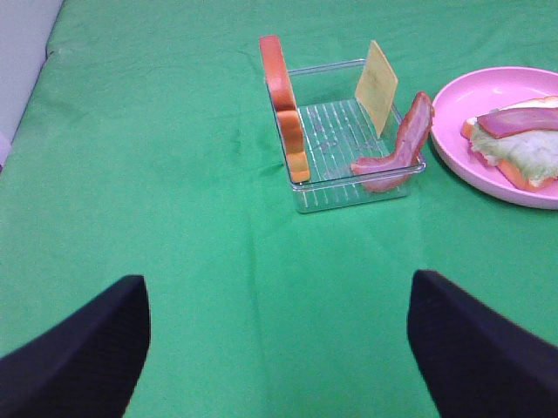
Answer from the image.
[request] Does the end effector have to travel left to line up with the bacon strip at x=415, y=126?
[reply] no
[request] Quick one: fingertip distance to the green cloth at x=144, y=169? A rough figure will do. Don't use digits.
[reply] forty-two centimetres
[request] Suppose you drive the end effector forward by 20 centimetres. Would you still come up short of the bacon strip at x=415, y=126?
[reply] yes
